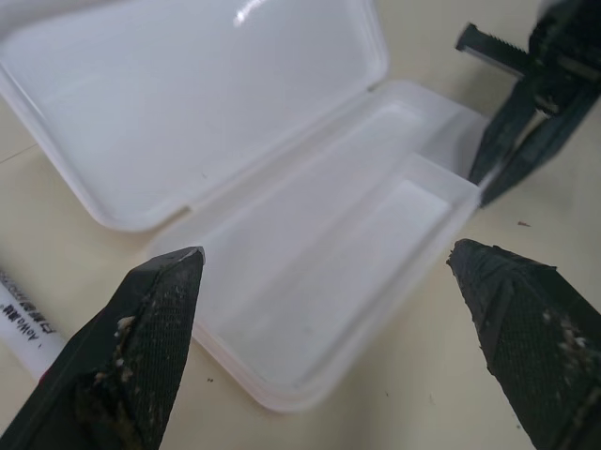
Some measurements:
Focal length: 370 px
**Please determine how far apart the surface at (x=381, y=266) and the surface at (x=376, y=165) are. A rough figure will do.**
6 centimetres

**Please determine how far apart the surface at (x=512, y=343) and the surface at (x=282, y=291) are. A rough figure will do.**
10 centimetres

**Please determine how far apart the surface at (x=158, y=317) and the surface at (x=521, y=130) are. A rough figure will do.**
20 centimetres

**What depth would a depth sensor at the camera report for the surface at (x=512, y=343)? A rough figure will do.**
8 centimetres

